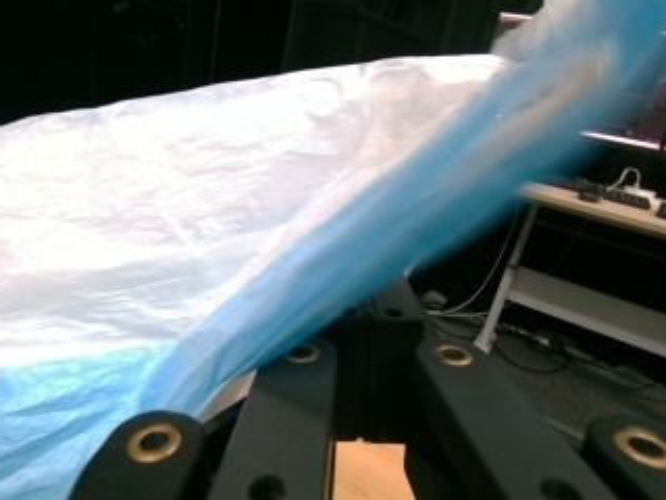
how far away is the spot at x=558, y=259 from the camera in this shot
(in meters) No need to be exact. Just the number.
1.80

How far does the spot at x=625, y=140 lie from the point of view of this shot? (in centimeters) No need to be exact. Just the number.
151

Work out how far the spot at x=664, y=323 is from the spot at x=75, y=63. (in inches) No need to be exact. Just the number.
80

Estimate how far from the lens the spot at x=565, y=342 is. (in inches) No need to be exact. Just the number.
78

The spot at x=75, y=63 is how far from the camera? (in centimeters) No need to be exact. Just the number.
119

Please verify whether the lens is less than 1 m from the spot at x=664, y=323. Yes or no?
No

